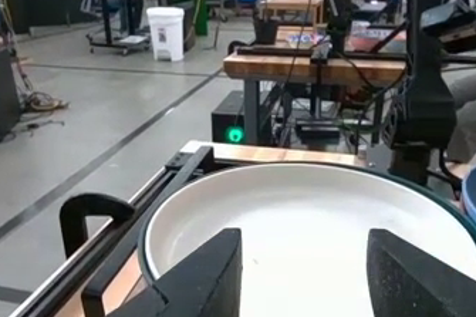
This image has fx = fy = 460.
Distance from the fingertips to the white plate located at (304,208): 22 centimeters.
